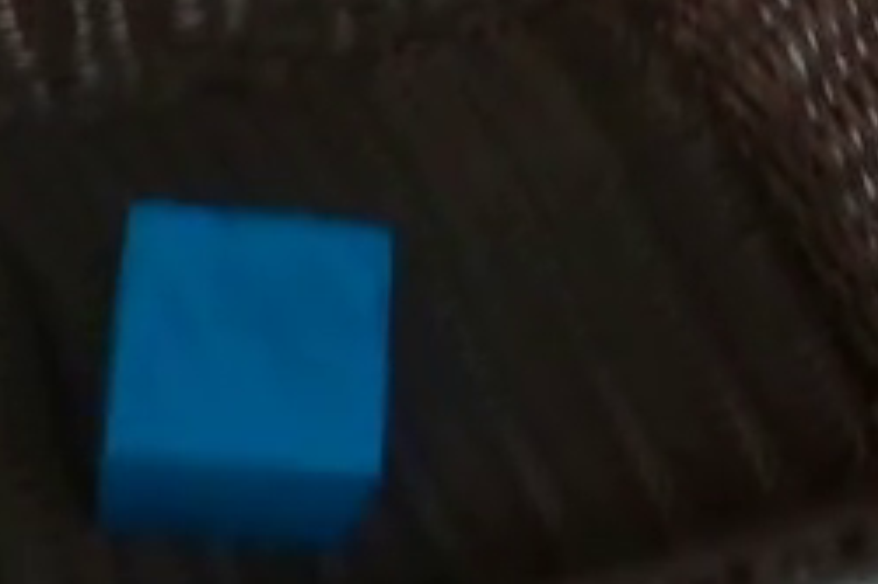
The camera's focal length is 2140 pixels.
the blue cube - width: 1.9 inches
